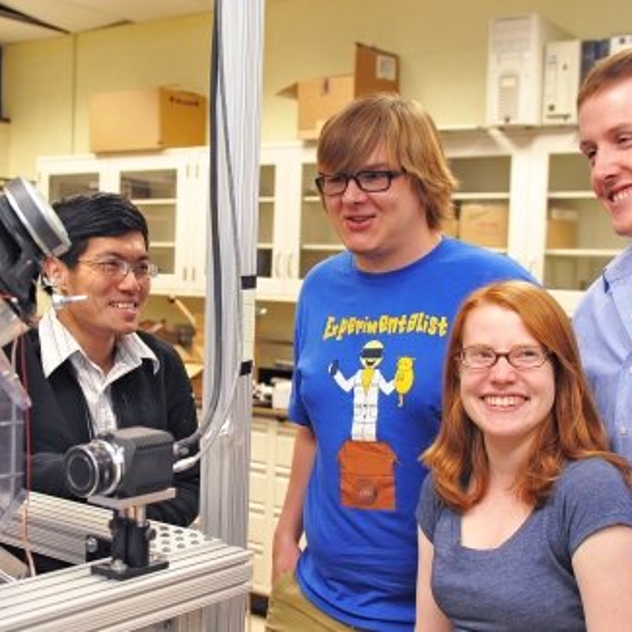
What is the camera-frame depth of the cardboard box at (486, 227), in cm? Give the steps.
Edges: (457, 225), (508, 225)
Actual span across the view ≈ 20.4 cm
Span in pixels = 508 - 457 = 51 px
Focal length ≈ 1020 px
Distance = focal length · actual span / span in pixels = 1020 · 20.4 / 51 = 408.0 cm
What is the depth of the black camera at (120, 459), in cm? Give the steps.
Edges: (64, 472), (176, 457)
Actual span across the view ≈ 11.9 cm
Span in pixels = √((176 - 64)² + (472 - 457)²) = 113 px
Distance = focal length · actual span / span in pixels = 1020 · 11.9 / 113 = 107.4 cm
